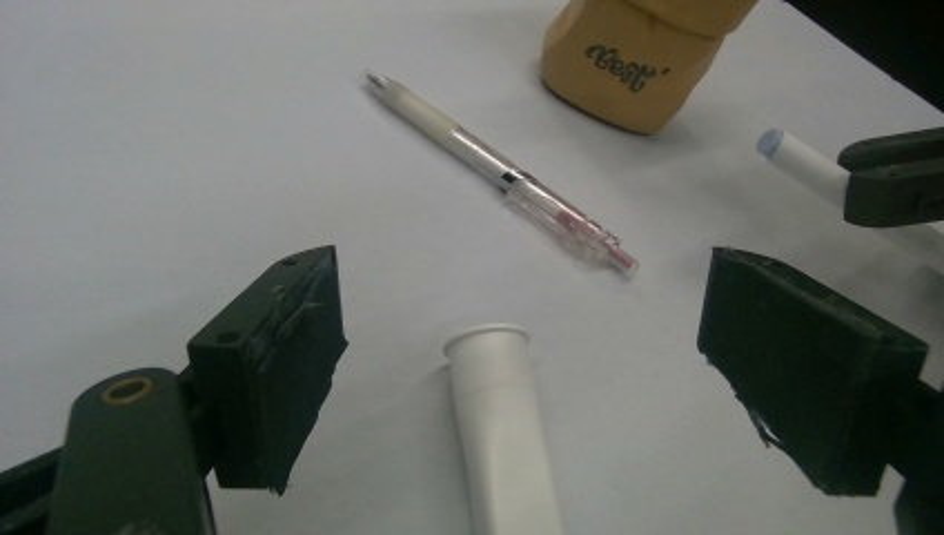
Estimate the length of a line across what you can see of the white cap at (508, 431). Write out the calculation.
Physical span ≈ 2.2 cm
Endpoints: (459, 439), (541, 426)
Span in pixels = √((541 - 459)² + (439 - 426)²) = 83 px
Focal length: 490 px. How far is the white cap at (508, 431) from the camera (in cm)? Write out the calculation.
Distance from the camera = focal length × physical span / span in pixels = 490 × 2.2 / 83 = 13.0 cm
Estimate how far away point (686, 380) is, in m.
0.177
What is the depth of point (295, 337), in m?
0.078
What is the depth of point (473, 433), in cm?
12.7
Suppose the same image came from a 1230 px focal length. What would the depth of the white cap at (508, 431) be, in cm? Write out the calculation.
Distance from the camera = focal length × physical span / span in pixels = 1230 × 2.2 / 83 = 32.6 cm
